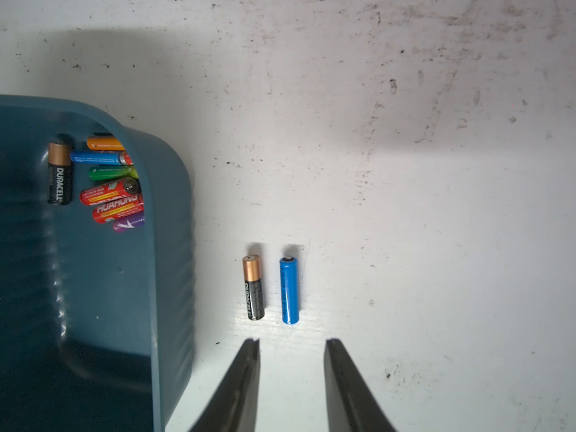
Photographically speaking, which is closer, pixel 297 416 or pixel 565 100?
pixel 565 100

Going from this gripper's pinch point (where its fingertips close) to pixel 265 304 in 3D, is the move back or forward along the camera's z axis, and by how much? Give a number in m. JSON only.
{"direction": "forward", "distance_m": 0.109}

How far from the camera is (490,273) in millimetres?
178

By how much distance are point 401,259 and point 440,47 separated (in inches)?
5.32

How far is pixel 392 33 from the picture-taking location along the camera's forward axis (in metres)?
0.159

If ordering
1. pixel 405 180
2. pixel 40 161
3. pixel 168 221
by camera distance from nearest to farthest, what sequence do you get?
pixel 168 221, pixel 405 180, pixel 40 161

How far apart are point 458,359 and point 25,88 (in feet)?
1.329

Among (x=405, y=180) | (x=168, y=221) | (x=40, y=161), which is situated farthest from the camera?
(x=40, y=161)

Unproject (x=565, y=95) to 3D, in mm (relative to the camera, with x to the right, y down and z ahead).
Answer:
(174, -71, 153)

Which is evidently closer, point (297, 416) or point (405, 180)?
point (405, 180)

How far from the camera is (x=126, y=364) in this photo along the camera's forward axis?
23.0 centimetres

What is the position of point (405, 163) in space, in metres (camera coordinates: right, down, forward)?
(0.083, -0.034, 0.172)

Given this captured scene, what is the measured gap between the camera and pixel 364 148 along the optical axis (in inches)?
6.81

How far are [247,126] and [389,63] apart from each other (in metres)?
0.104

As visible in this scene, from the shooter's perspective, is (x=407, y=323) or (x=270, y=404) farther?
(x=270, y=404)

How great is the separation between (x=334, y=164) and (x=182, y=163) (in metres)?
0.114

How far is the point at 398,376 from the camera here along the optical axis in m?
0.202

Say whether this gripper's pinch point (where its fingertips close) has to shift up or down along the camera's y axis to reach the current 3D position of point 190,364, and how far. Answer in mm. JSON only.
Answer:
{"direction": "down", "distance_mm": 70}

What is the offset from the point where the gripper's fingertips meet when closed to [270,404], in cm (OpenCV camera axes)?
(-1.6, 11.0, 12.7)

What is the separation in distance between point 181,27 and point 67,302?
0.819ft

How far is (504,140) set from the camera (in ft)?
0.531

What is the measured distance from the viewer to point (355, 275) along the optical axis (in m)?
0.190

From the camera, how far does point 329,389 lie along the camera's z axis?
0.308 feet

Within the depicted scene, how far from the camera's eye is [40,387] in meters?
0.210

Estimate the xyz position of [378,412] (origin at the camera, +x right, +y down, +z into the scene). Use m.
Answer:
(0.023, 0.046, 0.062)

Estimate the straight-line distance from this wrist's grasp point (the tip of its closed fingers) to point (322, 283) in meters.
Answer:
0.103

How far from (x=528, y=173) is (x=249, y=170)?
7.54 inches
